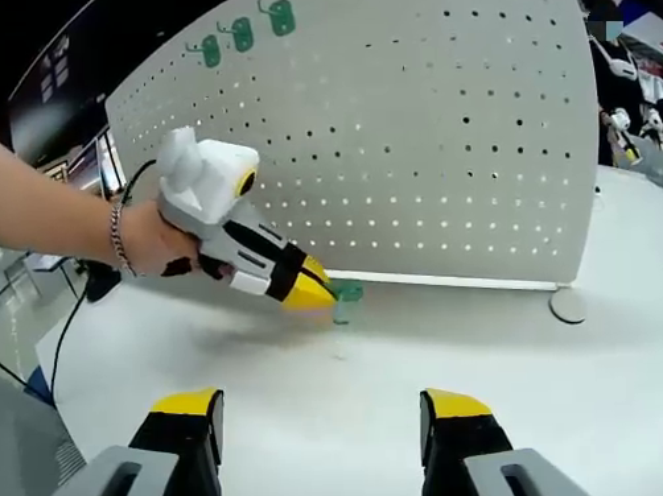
Question: need distance the green hook at (344,296) to the pegboard at (432,124)
Roughly is fine.
Answer: 18 centimetres

Question: Which has more distance from the camera: the spot at pixel (304,466) or the pegboard at (432,124)?
Answer: the pegboard at (432,124)

Question: What's the z-distance of the green hook at (344,296) from the camera? Roughly is fine.
Answer: 26 centimetres

Question: I'd like the distance from the camera to the spot at pixel (201,302). Roughly is fine.
Answer: 36 centimetres

